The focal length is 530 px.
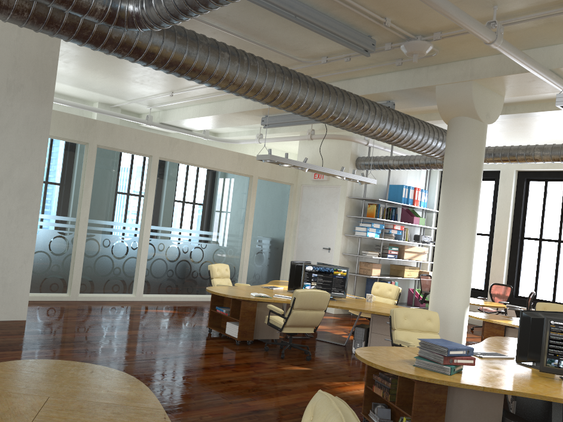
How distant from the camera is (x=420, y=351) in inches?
199

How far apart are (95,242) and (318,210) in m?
5.80

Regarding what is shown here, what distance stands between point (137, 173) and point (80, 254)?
2.04 metres

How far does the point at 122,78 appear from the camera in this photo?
1012 centimetres

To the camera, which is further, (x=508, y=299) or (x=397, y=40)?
(x=508, y=299)

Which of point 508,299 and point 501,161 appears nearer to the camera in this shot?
point 501,161

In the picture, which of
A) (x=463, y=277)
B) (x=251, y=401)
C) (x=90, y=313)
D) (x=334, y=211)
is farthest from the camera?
(x=334, y=211)

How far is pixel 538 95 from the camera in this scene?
9434mm

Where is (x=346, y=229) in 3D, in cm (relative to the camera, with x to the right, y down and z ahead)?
(150, 44, 1309)

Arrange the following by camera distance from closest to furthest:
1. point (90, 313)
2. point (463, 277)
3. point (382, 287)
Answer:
point (463, 277)
point (90, 313)
point (382, 287)

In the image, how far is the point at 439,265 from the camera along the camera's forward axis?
8.18 m

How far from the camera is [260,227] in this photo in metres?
13.2

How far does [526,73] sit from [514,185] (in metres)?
7.52

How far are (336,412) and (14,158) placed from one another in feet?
21.2

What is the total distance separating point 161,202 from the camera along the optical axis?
11032mm

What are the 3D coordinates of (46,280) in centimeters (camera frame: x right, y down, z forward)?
(-430, 129, 923)

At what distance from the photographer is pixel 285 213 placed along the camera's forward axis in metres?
13.9

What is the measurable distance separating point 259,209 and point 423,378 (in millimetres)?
8862

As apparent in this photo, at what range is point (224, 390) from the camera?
5.74 metres

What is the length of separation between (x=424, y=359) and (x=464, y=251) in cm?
348

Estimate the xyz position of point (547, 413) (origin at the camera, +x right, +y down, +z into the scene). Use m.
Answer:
(2.81, 2.19, 6.37)

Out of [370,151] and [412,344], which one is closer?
[412,344]

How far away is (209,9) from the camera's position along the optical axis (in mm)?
3945
